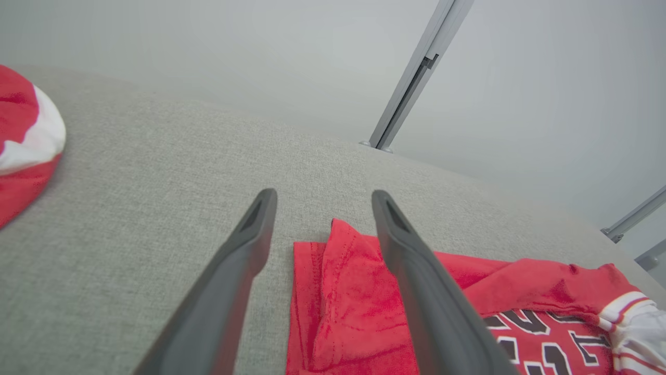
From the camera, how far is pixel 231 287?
0.212ft

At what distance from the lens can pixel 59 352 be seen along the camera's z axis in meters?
0.108

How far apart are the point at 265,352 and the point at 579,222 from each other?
595 millimetres

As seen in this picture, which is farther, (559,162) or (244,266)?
(559,162)

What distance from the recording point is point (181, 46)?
1.842 ft

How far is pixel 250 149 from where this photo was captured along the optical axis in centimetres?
28.1

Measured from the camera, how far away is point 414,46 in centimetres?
57.8

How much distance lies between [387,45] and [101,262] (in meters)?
0.616

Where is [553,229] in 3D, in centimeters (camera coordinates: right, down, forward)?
(34.1, 7.7, 38.1)

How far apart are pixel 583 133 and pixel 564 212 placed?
1.384ft

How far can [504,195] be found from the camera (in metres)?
0.420

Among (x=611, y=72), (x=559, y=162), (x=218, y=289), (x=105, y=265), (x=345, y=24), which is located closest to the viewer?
(x=218, y=289)

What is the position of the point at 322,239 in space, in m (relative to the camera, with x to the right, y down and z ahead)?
(-0.008, 0.049, 0.208)

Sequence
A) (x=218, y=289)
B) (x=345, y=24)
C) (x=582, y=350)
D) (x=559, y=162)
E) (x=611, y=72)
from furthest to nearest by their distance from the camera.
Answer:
(x=559, y=162) > (x=611, y=72) > (x=345, y=24) > (x=582, y=350) > (x=218, y=289)

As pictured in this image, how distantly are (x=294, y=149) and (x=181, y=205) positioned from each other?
0.152 m

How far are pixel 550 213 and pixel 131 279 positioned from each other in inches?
22.72

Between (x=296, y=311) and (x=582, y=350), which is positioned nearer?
(x=296, y=311)

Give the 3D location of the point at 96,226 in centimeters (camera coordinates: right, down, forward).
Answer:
(-15.0, 3.0, 15.7)

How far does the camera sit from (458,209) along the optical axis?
0.323m

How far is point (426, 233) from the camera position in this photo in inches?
10.19

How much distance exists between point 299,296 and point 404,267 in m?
0.109

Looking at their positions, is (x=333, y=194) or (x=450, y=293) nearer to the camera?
(x=450, y=293)

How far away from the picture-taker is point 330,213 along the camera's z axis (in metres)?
0.235
